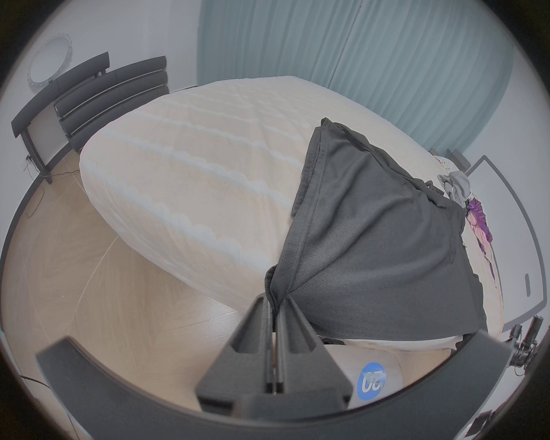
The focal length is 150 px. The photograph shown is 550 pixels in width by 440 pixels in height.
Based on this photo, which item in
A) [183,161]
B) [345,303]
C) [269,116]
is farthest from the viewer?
[269,116]

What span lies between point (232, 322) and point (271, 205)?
46.7 centimetres

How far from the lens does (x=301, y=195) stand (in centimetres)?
17.4

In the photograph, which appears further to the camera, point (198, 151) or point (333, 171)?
point (333, 171)

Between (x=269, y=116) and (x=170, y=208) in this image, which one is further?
(x=269, y=116)

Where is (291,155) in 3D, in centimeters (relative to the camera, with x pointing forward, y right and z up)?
(21.9, 2.6, 10.0)

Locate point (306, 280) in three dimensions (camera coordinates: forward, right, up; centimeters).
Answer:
(11.9, 2.7, -5.0)

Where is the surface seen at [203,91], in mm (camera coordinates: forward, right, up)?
(324, -211, 381)

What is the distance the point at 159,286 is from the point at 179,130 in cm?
50.7

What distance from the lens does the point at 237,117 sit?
0.838 feet

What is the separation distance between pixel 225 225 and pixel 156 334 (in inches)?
21.49

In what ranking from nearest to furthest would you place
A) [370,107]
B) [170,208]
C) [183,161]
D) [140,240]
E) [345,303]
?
[345,303]
[170,208]
[183,161]
[140,240]
[370,107]

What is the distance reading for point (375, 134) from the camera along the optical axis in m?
0.449

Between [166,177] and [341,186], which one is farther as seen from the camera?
[341,186]

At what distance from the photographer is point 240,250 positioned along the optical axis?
135mm

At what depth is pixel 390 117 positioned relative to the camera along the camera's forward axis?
106.0 cm

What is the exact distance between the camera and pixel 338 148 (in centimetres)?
25.6

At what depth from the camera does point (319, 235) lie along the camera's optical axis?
144mm

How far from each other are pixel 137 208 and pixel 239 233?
12.8cm

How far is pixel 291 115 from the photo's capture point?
31.4cm

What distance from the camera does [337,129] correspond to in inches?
11.58

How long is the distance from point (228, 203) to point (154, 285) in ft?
1.723

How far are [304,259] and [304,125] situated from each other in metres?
0.303
